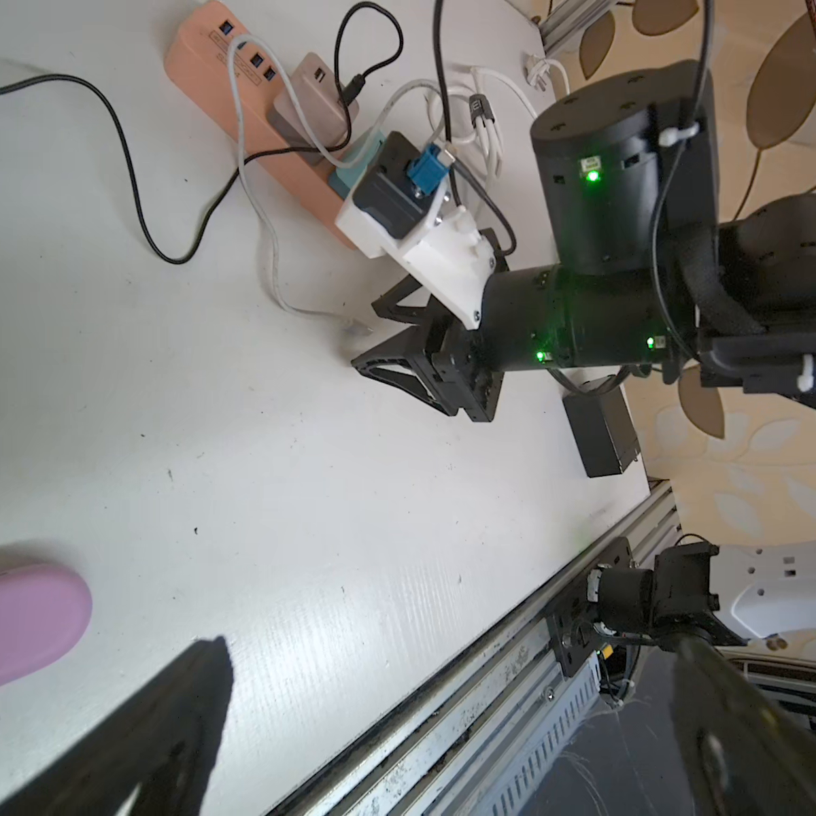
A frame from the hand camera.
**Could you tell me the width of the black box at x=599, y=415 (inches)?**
2.9 in

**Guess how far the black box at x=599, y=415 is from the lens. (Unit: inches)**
21.0 in

